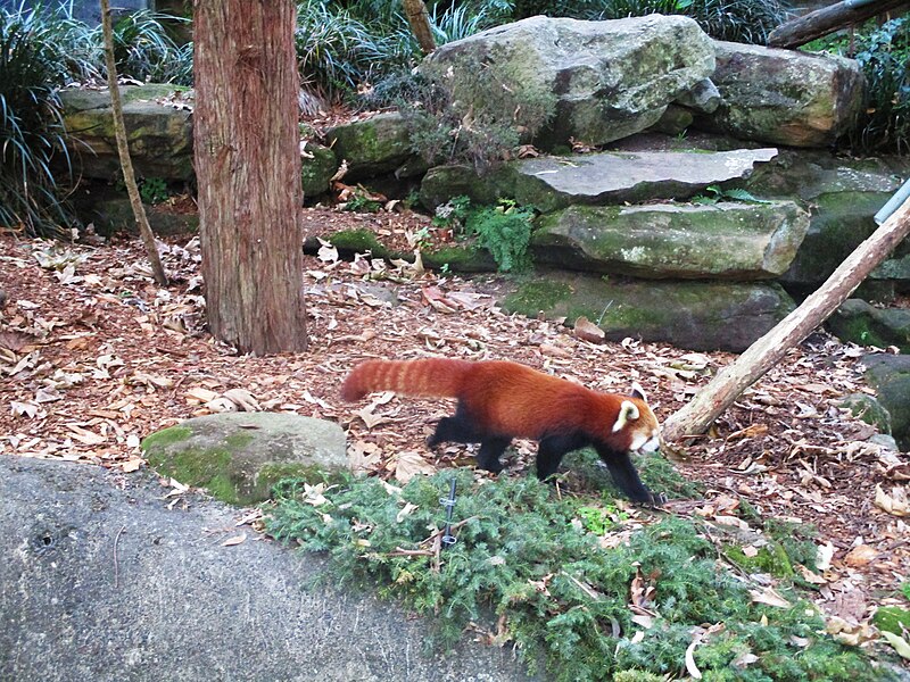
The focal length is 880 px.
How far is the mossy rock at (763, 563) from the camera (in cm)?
403.1
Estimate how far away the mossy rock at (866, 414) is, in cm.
613.7
